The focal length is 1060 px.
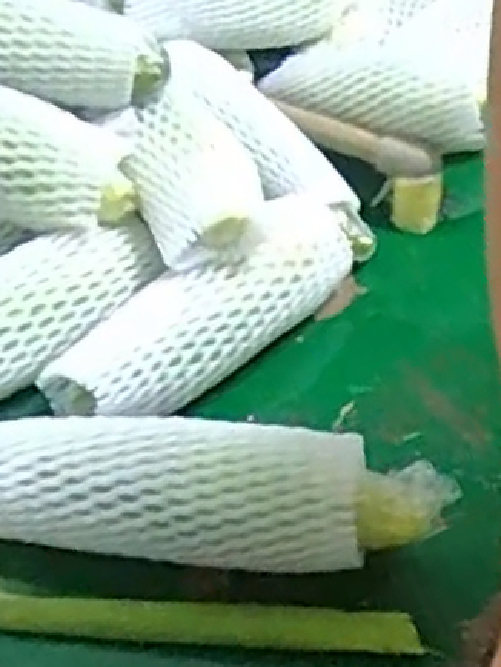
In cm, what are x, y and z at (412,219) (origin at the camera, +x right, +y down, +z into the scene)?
(11.1, -7.9, 72.9)

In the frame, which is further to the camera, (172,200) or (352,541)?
(172,200)

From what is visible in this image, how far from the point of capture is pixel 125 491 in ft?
1.589

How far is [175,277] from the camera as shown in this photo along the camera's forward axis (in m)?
0.587

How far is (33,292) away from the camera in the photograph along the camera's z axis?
57.9cm

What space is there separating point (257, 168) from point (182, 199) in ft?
0.344

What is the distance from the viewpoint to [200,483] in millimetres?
481

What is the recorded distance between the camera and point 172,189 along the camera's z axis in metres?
0.591

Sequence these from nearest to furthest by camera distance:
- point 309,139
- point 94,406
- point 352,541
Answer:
point 352,541
point 94,406
point 309,139

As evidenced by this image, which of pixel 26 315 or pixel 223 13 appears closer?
pixel 26 315

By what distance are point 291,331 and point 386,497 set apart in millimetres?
166

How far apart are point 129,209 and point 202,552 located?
0.717 ft

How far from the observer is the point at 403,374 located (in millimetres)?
620

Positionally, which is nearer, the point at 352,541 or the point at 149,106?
the point at 352,541

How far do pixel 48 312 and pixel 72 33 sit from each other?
0.166 m

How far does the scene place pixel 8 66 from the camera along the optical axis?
61.6cm

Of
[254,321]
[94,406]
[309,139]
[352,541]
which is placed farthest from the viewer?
[309,139]

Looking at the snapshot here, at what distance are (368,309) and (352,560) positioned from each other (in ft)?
0.715

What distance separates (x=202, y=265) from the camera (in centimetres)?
58.8

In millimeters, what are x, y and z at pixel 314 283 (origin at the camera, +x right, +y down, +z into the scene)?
(38, -30, 626)

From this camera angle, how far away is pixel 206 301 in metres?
0.584

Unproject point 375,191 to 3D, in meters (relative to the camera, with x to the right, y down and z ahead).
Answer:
(0.085, -0.097, 0.719)

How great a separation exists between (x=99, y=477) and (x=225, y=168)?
0.822 feet
